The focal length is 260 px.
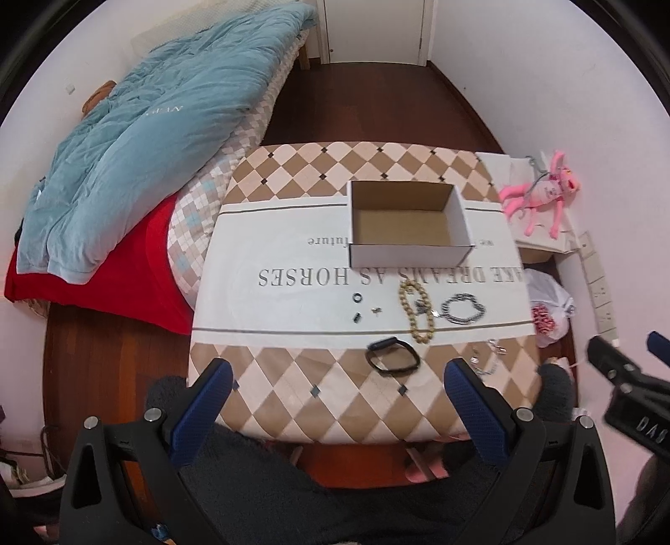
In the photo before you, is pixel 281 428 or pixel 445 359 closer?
pixel 281 428

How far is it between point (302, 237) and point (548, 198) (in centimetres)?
88.9

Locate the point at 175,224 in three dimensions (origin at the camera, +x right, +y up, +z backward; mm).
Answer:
(-307, 116, -409)

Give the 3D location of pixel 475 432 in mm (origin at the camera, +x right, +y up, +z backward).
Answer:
(52, -55, -74)

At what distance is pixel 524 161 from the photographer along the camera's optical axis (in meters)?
0.77

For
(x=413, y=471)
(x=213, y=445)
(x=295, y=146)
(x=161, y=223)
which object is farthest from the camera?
(x=413, y=471)

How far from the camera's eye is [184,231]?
0.41 m

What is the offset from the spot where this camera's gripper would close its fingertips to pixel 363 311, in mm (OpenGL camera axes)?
(39, -4, -243)

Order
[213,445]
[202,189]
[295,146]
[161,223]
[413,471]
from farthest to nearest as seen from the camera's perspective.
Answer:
[413,471]
[295,146]
[202,189]
[161,223]
[213,445]

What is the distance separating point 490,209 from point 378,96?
143.1 cm

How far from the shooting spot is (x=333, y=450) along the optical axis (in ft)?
2.20

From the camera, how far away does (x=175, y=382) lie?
13.63 inches

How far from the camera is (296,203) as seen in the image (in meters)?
0.46

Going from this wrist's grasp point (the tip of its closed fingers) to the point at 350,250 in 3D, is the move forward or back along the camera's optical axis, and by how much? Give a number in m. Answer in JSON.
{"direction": "forward", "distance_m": 0.224}

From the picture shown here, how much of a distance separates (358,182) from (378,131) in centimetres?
105.8

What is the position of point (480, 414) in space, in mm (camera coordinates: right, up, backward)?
(52, -46, -73)

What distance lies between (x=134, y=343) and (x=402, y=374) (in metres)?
1.09

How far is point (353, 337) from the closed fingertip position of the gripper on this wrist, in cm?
23.4

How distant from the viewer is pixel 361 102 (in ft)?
4.32

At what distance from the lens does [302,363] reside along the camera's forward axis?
1.147 feet

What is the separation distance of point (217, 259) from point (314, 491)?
405 mm

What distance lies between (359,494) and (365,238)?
40.5 cm

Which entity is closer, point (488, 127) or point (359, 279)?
point (359, 279)

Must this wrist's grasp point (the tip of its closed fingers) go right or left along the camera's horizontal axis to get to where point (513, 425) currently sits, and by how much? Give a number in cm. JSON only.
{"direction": "right", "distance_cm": 5.6}

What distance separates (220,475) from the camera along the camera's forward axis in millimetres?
248

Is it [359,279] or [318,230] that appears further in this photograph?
[318,230]

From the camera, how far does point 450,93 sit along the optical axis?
4.555 ft
